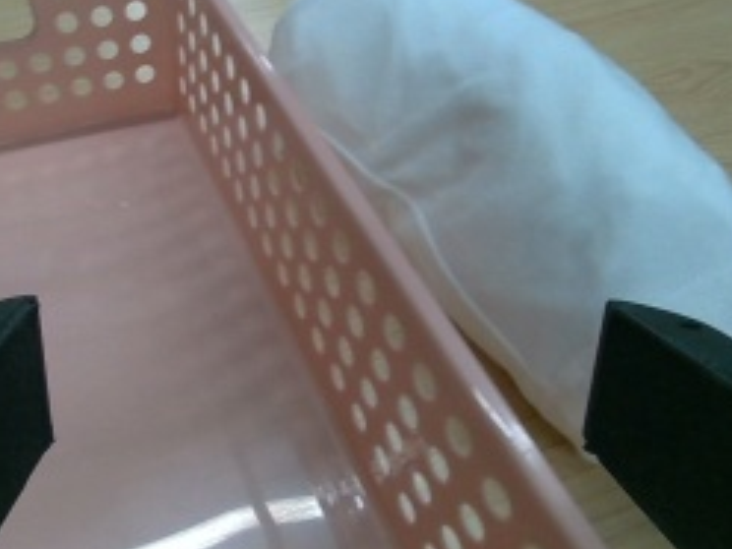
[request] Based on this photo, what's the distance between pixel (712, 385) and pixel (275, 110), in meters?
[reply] Roughly 0.150m in a straight line.
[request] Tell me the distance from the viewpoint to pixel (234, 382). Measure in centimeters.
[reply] Maybe 22.1cm.
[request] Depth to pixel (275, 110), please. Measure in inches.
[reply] I'd say 7.8in.
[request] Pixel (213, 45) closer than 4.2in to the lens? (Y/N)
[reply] N.
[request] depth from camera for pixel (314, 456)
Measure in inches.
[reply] About 8.2in from the camera.
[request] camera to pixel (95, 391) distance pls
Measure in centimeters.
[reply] Somewhere near 21.0cm.
